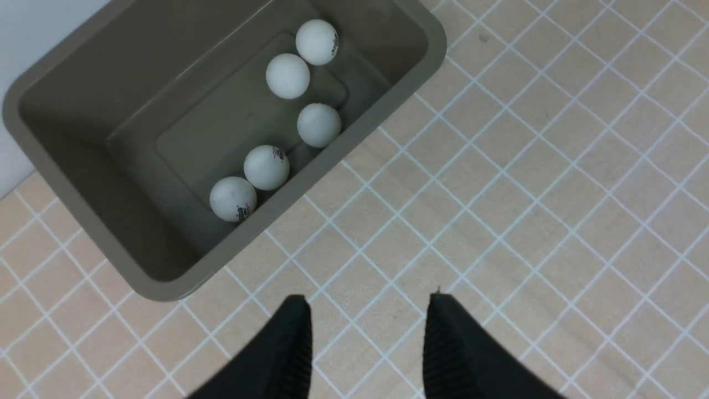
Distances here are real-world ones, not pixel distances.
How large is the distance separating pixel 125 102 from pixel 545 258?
0.405 meters

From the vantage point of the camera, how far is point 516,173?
1.497 feet

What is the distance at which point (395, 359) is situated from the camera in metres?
0.425

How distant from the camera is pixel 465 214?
1.477 ft

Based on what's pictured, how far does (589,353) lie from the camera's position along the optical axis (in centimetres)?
41.7

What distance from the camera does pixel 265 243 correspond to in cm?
45.5

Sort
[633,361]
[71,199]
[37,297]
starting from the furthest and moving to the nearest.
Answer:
[37,297] → [633,361] → [71,199]

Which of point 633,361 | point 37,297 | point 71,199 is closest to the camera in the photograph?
point 71,199

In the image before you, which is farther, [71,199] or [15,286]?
[15,286]

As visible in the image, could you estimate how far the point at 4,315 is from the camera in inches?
17.89

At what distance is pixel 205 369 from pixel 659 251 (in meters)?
0.405

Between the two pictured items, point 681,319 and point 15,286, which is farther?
point 15,286

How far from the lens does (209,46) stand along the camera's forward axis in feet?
1.593

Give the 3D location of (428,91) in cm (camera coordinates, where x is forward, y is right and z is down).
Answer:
(48.0, 6.9, -10.9)

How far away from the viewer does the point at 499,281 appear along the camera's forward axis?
435 mm

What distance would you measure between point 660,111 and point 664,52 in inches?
2.39

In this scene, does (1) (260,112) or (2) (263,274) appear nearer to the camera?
(2) (263,274)

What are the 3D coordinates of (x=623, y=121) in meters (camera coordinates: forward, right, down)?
(0.461, 0.245, -0.078)

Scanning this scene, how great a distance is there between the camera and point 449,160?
1.518ft

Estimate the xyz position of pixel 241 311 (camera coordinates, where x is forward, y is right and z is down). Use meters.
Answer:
(0.442, -0.101, 0.093)

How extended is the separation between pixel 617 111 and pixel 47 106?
49.4 centimetres

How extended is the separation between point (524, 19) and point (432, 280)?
0.889ft

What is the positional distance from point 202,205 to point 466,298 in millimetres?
254
